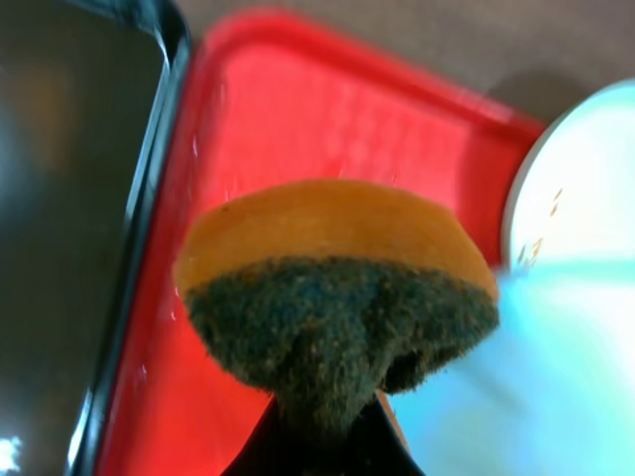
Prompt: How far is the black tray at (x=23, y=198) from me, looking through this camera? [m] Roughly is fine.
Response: 0.20 m

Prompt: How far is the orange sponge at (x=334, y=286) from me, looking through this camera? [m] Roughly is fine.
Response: 0.06 m

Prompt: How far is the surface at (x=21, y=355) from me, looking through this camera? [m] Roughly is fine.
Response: 0.21 m

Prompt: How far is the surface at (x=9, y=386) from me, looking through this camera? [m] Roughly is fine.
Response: 0.21 m

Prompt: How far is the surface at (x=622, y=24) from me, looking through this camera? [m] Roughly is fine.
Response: 0.33 m

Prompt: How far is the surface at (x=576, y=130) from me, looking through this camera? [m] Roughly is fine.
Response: 0.29 m

